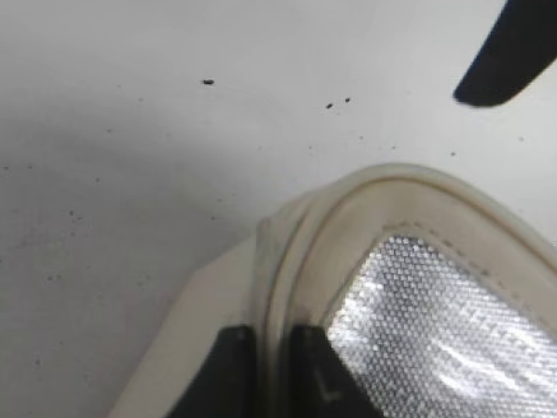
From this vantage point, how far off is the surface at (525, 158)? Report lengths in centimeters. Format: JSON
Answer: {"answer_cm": 31.8}
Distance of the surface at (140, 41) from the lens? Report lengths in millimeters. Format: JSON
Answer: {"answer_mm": 284}
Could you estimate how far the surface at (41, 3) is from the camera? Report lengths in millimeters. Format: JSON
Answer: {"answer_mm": 278}
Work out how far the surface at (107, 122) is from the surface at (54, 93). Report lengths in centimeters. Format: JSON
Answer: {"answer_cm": 2.6}
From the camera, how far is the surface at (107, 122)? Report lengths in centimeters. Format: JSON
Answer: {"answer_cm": 27.6}
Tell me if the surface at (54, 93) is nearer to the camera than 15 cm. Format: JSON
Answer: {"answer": false}
